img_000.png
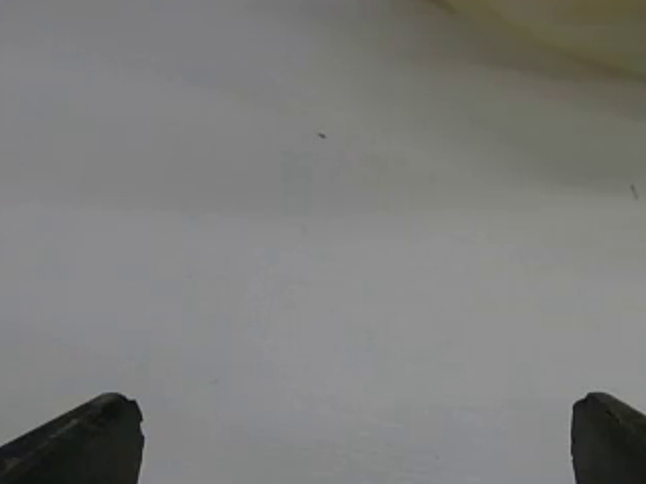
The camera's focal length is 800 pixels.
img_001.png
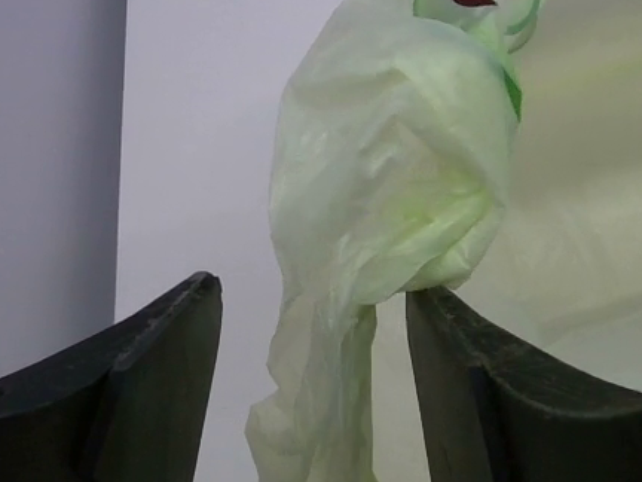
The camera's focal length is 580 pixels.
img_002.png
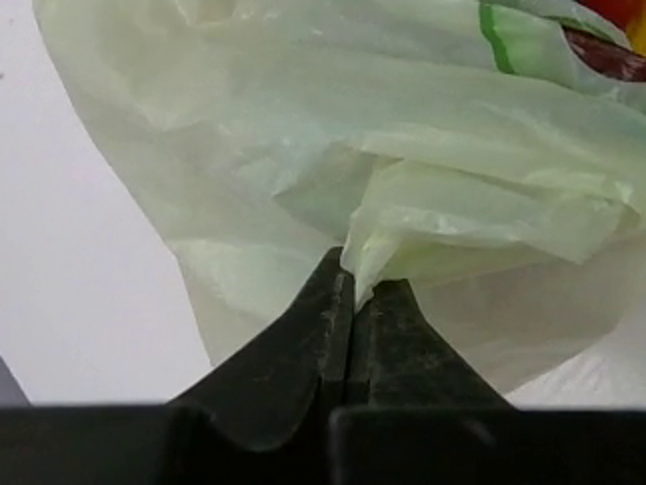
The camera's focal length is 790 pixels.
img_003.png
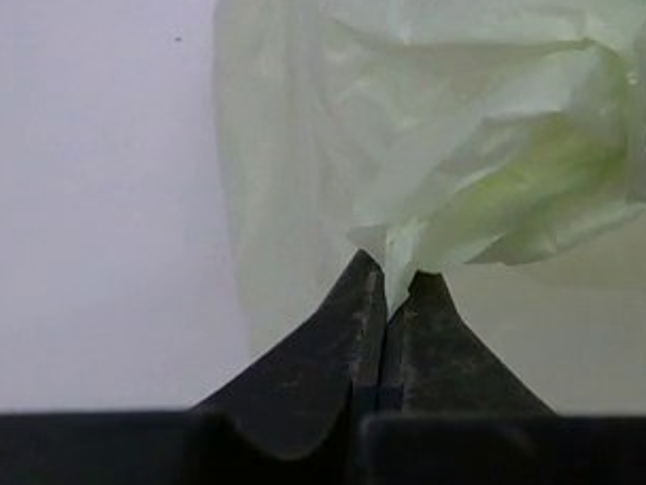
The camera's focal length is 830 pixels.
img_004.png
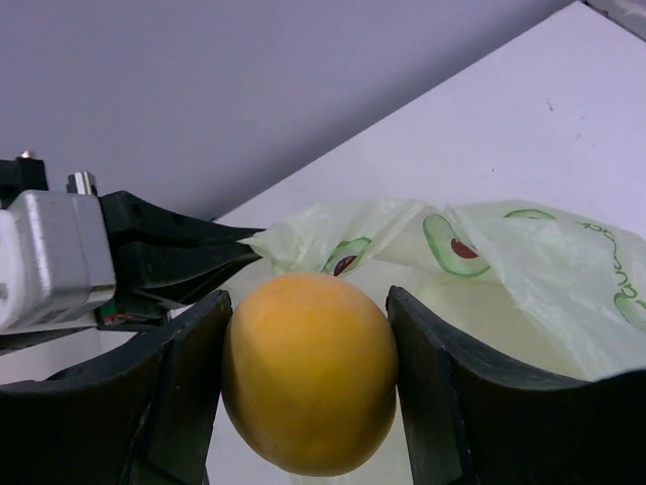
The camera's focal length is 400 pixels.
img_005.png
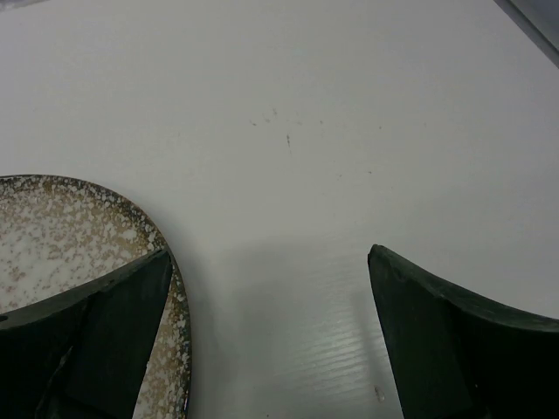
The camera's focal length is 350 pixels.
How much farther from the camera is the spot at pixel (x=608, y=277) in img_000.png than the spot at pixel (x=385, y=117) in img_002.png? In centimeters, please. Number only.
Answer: 13
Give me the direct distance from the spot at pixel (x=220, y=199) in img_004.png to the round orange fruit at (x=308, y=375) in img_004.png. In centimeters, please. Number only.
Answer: 57
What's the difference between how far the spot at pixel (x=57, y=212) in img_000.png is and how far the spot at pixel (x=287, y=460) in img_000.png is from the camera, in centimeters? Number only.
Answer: 8
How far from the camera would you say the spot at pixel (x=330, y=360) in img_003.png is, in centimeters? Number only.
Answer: 10
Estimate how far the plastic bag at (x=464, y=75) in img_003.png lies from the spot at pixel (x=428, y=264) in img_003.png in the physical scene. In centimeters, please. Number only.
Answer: 3
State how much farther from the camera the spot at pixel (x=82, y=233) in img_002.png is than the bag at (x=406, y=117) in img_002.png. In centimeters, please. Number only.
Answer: 36
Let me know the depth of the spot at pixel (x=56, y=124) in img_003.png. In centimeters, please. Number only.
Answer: 44
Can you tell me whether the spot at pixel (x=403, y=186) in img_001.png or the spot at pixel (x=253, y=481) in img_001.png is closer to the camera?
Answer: spot at pixel (x=403, y=186) in img_001.png
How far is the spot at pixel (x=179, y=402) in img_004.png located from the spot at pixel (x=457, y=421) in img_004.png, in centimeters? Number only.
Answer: 6
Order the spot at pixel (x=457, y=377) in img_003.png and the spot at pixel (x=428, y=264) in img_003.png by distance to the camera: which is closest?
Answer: spot at pixel (x=457, y=377) in img_003.png
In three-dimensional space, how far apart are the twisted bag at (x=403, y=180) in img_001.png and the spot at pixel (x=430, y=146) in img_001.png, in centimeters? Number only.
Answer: 1
